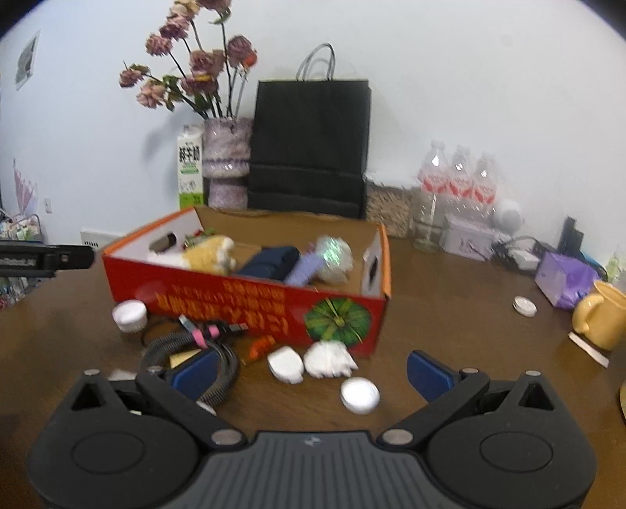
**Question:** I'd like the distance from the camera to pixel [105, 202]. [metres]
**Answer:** 0.934 metres.

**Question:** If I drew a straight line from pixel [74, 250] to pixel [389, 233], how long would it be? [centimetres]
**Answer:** 56.8 centimetres.

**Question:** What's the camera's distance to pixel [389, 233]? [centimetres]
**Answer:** 61.0 centimetres.

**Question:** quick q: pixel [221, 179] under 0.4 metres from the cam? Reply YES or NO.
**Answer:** NO.

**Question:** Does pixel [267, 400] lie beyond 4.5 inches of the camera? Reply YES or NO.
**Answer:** YES.

